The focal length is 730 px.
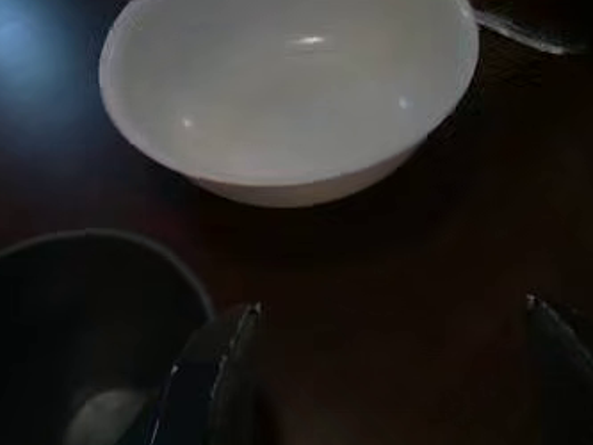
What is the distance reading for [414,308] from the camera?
293mm

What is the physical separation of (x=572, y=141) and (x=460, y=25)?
0.259 feet

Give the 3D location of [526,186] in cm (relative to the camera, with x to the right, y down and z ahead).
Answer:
(10.4, -1.7, 32.6)

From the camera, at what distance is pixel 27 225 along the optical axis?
334 mm

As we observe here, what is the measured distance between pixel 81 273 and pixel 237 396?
0.172 metres

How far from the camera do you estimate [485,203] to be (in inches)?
12.69

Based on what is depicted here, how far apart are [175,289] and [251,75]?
0.145 meters

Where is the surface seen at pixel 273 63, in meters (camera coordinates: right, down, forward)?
(-0.011, -0.078, 0.355)

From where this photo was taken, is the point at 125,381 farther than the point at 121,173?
No

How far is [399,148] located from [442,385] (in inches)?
3.57

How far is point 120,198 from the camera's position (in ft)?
1.126

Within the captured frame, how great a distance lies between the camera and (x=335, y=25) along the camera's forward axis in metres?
0.359

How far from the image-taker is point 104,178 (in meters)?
0.350

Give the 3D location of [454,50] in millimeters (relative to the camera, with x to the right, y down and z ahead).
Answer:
(69, -75, 315)

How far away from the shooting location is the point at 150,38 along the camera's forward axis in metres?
0.333

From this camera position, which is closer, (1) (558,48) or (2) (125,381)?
(2) (125,381)

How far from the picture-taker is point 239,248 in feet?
1.053

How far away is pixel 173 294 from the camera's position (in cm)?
24.3

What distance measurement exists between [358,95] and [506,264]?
0.339ft

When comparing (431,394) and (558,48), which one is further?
(558,48)

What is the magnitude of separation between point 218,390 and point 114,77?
250mm
